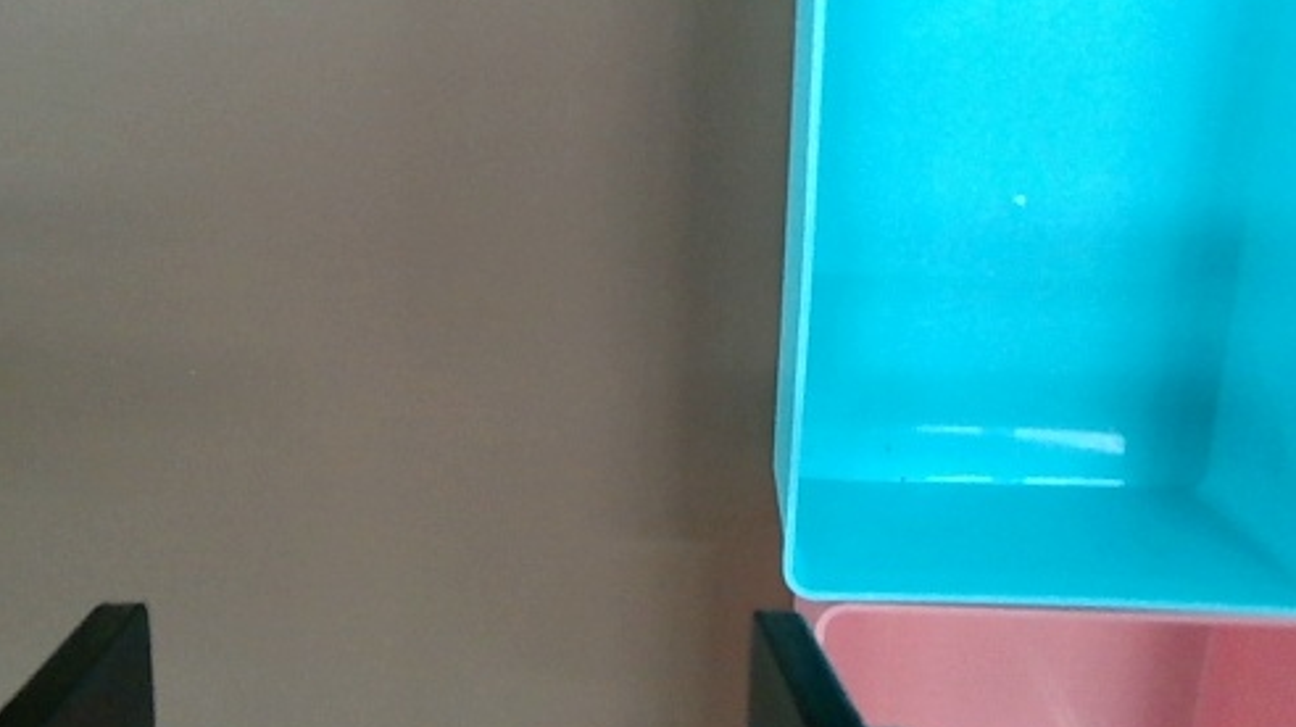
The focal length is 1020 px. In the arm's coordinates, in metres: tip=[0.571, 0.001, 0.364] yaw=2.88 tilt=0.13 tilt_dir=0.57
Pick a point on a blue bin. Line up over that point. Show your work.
Blue bin: at (1076, 330)
Going straight down, the gripper lands at: (563, 227)
Gap right in the image ~ 0.256 m
Gap up in the image ~ -0.053 m
Image right, in the arm's axes = (cos(yaw), sin(yaw)) = (cos(2.88), sin(2.88)) = (-0.966, 0.259)
Image up, in the arm's axes = (-sin(yaw), cos(yaw)) = (-0.259, -0.966)
Move = gap right * image right + gap up * image up = 0.256 * (-0.966, 0.259) + (-0.053) * (-0.259, -0.966) = (-0.234, 0.118) m
New position = tip + move = (0.571, 0.001) + (-0.234, 0.118) = (0.337, 0.119) m
Distance to move = sqrt((-0.234)**2 + 0.118**2) = 0.262 m
Lined up to begin with (within 0.02 m)? 0.262 >= 0.02, so no
